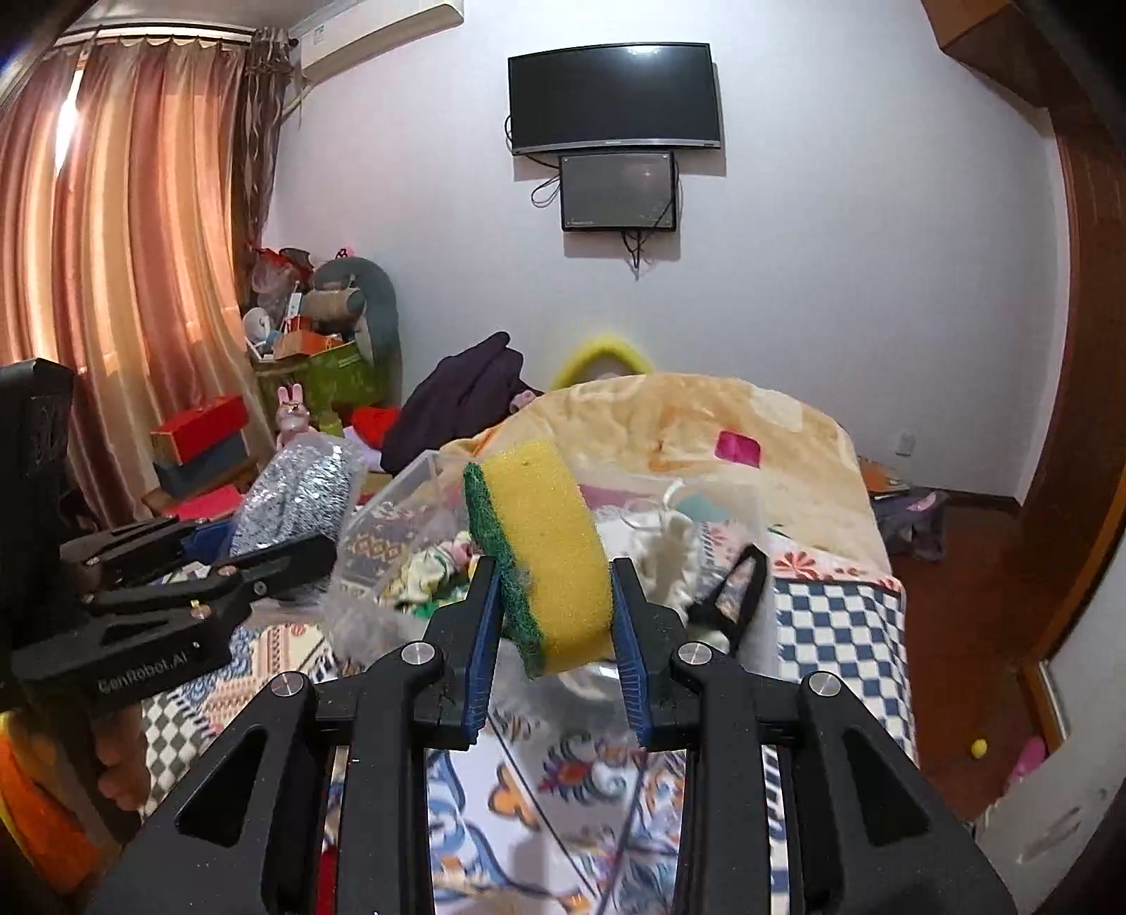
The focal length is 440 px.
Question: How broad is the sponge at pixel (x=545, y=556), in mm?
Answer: Probably around 28 mm.

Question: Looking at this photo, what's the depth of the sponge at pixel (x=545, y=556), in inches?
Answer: 4.3 in or so.

